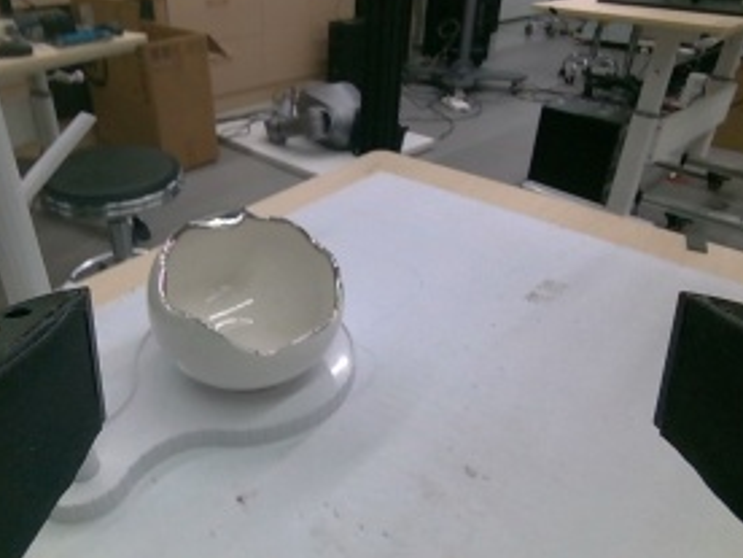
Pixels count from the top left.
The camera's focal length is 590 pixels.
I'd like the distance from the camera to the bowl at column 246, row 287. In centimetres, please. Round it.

About 45cm.

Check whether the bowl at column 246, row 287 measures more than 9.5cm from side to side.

Yes.

